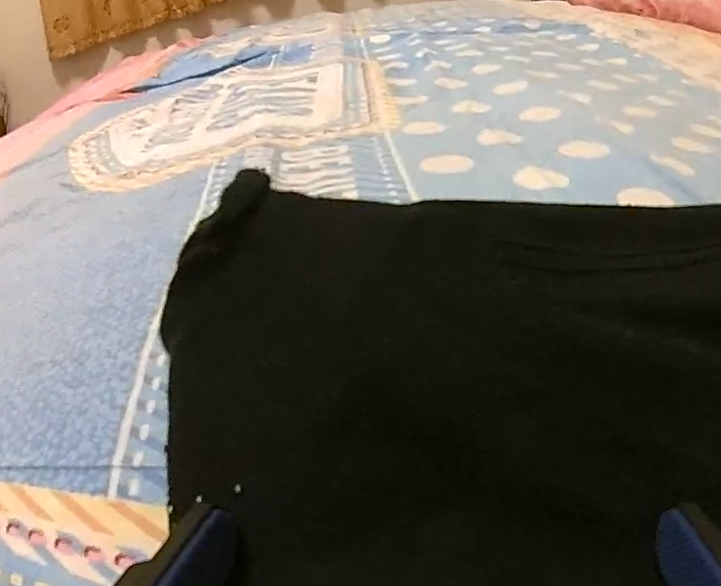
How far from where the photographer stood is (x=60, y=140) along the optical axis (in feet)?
1.651

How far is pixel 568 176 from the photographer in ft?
0.868

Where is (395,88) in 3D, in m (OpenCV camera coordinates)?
(0.028, -0.195, 0.456)

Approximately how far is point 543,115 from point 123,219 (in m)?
0.305

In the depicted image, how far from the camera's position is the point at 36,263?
292mm

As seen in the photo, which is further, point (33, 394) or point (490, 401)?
point (33, 394)

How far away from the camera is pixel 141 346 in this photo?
0.668 ft

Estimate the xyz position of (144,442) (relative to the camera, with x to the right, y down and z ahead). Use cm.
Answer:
(-7.7, 4.9, 16.2)

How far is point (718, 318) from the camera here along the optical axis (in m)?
0.124

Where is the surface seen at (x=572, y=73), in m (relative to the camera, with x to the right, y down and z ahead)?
(0.201, -0.226, 0.446)

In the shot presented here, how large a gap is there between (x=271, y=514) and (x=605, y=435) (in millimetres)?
83

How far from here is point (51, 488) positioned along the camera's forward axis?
0.152 meters

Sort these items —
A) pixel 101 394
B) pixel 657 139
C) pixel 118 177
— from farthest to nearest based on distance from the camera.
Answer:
pixel 118 177 → pixel 657 139 → pixel 101 394

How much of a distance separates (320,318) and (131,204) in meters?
0.257

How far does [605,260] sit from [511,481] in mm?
76

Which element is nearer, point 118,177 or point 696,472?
point 696,472

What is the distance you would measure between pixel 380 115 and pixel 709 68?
1.543 feet

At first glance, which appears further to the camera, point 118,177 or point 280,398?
point 118,177

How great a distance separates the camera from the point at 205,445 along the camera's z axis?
0.125 meters

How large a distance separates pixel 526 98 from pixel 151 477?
1.251 feet

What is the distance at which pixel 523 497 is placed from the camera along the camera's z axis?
104mm

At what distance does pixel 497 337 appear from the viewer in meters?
0.126

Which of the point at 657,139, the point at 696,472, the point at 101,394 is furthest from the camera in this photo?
the point at 657,139
